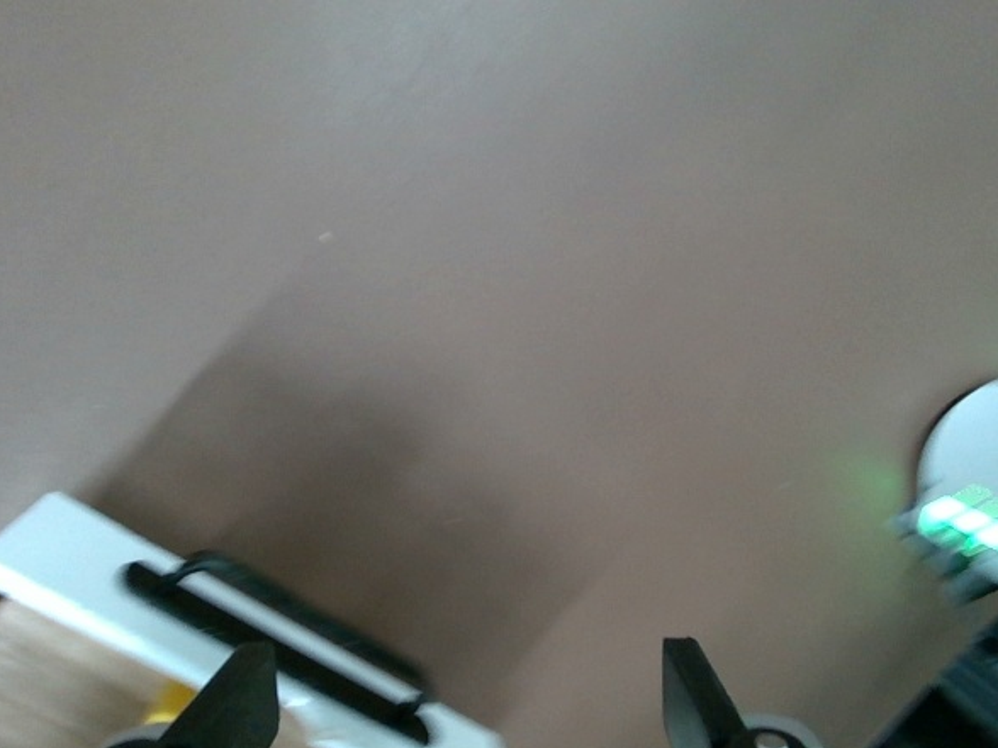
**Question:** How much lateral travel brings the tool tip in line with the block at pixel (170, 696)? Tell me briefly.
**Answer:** 6.5 inches to the left, roughly.

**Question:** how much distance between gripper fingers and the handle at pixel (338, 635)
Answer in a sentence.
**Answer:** That's about 9.3 inches.

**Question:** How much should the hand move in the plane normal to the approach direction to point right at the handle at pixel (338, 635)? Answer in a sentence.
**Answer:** It's 3.4 inches to the left and 3.6 inches down.

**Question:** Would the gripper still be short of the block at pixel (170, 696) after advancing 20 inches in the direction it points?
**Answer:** No.

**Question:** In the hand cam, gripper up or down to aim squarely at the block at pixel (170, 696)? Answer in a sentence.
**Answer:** That's a move down.

